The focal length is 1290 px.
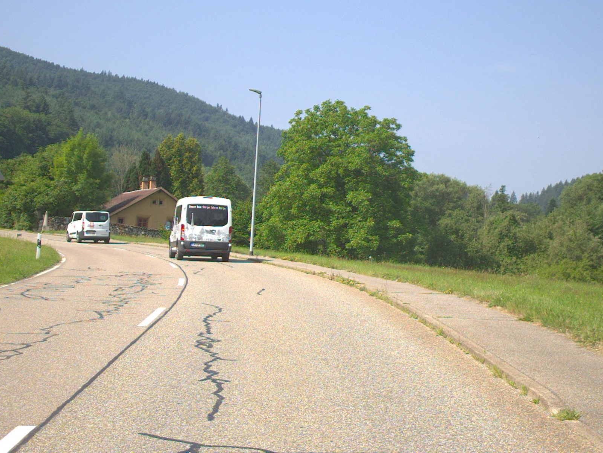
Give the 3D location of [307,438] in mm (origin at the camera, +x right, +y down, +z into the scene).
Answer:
(40, 1431, 8779)

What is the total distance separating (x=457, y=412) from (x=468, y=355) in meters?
4.20

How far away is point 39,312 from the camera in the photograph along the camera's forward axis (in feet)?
63.2

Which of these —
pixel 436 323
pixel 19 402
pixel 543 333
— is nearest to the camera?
pixel 19 402

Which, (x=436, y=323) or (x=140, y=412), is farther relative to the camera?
(x=436, y=323)

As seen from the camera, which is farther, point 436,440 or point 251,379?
point 251,379

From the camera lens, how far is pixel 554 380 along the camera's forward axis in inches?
442

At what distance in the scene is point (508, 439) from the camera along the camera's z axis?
28.9 ft

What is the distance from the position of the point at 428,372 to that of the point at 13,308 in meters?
9.38

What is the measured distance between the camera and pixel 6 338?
50.3ft

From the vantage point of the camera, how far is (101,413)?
9.72 metres

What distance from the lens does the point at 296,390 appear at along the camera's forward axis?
36.2 ft

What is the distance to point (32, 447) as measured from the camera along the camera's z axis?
8.18m

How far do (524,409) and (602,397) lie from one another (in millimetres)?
697

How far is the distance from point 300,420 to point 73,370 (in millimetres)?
3545

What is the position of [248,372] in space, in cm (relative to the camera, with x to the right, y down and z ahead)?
(-51, 138, 1228)

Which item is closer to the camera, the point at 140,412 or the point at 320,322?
the point at 140,412

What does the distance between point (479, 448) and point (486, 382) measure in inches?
131

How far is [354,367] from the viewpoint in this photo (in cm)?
1280

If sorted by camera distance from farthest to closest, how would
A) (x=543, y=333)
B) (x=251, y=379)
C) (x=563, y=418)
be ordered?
(x=543, y=333) > (x=251, y=379) > (x=563, y=418)

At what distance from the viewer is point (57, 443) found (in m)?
8.46

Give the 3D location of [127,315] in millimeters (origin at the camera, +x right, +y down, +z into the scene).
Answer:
(-2571, 1311, 19057)

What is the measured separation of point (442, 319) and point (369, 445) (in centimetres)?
958
